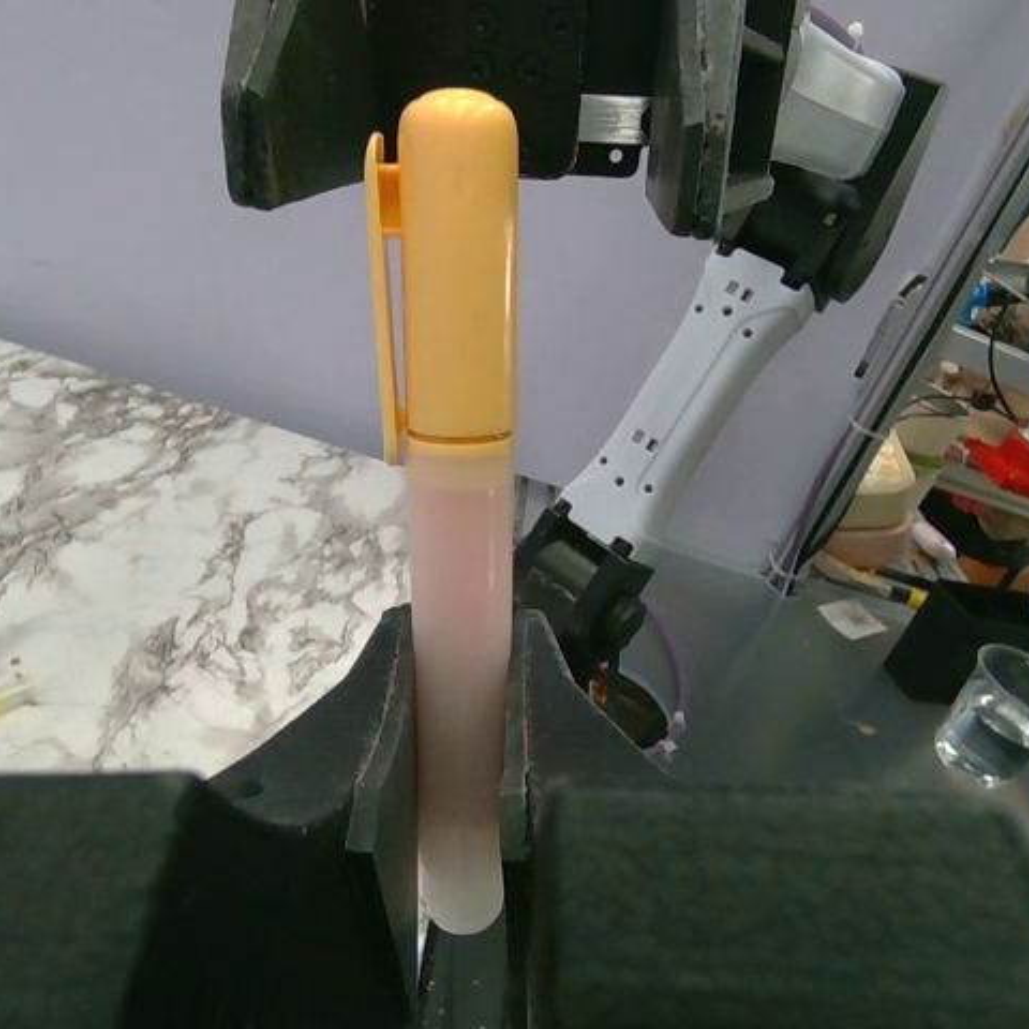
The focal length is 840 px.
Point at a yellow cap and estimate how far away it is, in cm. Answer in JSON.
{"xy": [449, 198], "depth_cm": 9.4}
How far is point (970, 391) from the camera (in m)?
1.08
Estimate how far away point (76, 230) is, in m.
0.77
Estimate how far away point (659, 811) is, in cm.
3.3
